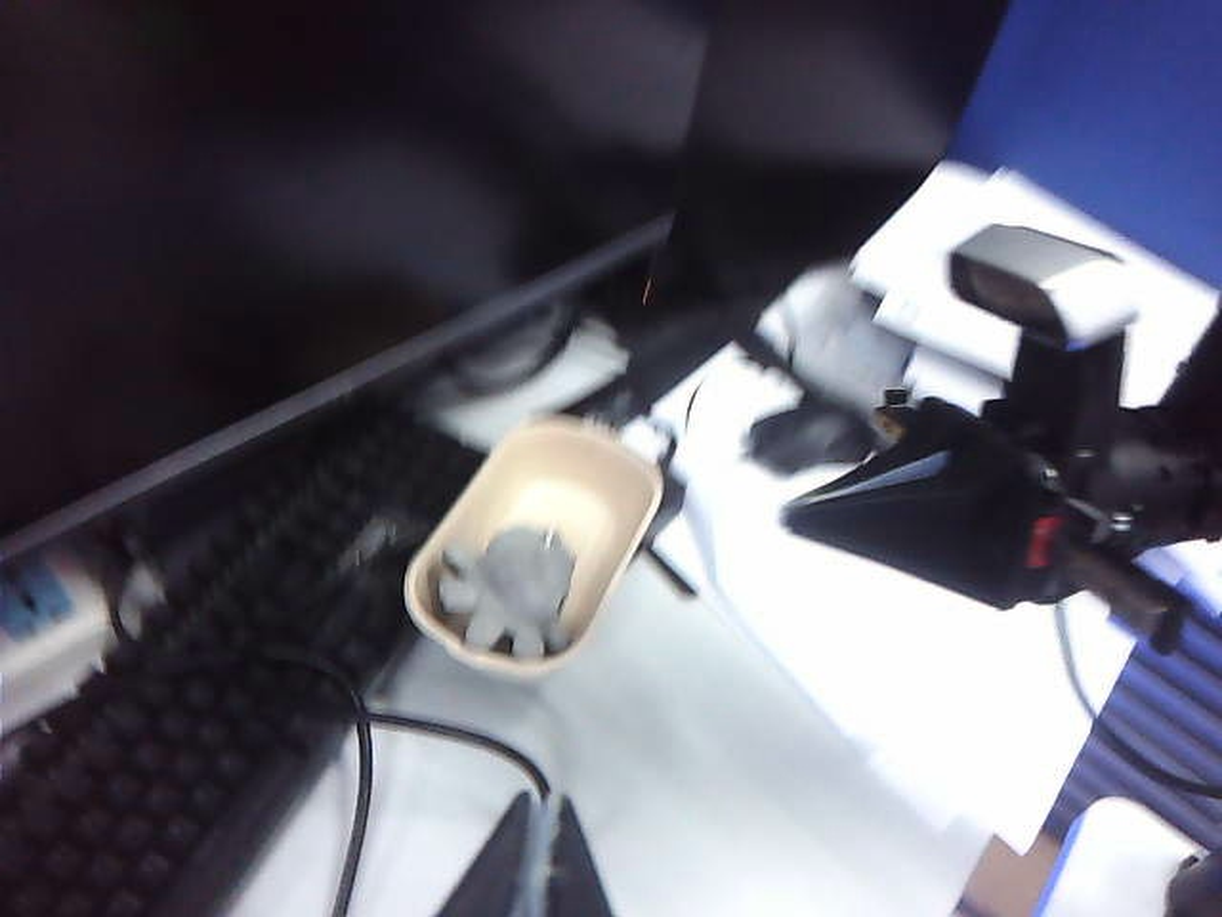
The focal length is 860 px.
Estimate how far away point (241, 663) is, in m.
0.49
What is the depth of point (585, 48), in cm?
49.5
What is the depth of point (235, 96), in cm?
35.6
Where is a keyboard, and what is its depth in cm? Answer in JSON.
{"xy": [149, 788], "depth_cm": 44.2}
